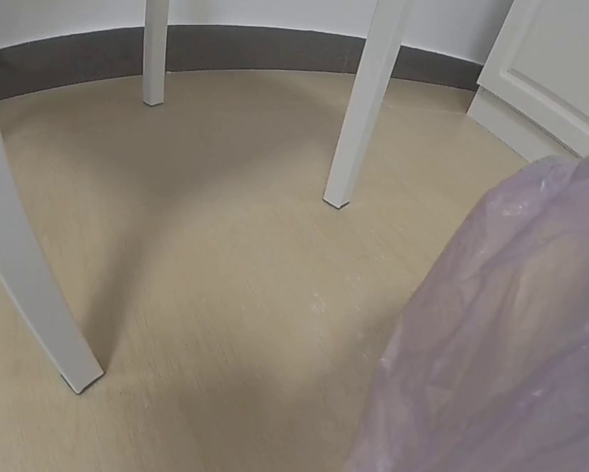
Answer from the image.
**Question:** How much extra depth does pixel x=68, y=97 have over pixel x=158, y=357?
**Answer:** 34.1 cm

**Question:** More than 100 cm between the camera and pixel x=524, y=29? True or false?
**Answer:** false

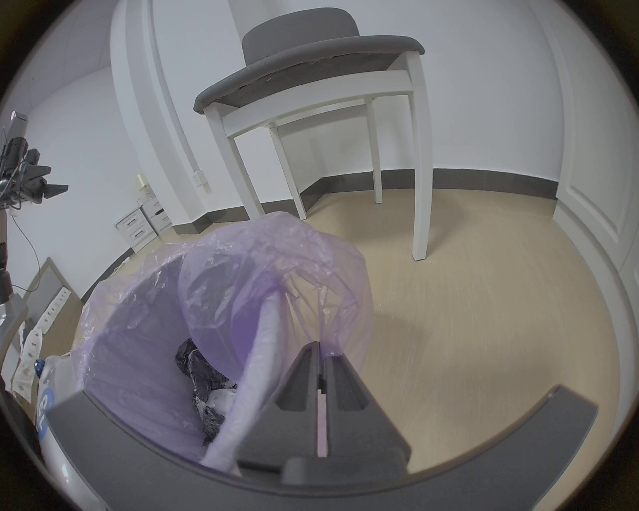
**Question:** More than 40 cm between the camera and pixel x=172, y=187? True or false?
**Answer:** true

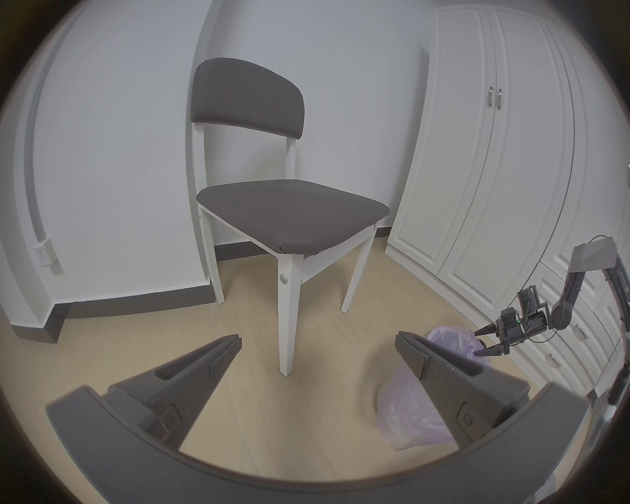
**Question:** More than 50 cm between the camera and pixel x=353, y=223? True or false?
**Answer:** false

